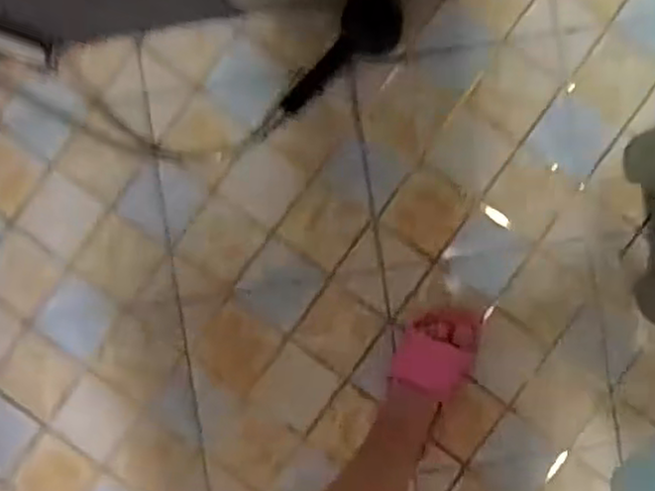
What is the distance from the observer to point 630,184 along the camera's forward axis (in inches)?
39.97

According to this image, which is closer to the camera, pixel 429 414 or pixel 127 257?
pixel 429 414

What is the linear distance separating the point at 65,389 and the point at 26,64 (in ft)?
1.549

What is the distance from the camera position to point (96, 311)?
3.738 ft

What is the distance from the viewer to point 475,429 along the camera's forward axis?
106.5 centimetres

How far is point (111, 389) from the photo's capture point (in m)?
1.135

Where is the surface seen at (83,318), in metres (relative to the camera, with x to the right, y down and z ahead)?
(-0.354, 0.106, 1.143)

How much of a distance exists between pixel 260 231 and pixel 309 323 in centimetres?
15.2

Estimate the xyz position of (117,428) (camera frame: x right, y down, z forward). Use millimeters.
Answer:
(-305, 268, 1143)

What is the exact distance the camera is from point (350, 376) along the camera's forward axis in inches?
42.80

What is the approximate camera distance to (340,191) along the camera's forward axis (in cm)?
107.8

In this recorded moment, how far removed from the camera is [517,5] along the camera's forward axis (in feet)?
3.365

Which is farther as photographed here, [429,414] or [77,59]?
[77,59]

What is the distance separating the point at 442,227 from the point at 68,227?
54.6 cm

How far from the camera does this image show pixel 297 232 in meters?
1.083

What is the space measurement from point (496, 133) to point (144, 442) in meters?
0.693

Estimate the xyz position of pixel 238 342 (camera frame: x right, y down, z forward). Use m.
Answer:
(-0.126, 0.138, 1.092)

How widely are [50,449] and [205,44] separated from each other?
63.6cm

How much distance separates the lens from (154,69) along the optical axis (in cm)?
109.5

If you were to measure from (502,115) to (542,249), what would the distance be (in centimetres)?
20.4
